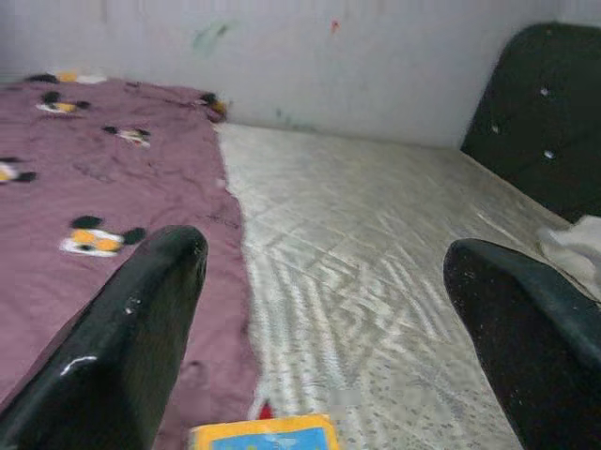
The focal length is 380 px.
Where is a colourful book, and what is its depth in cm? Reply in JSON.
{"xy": [303, 431], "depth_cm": 43.8}
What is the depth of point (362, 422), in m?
0.49
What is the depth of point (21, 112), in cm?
97.3
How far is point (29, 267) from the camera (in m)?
0.57
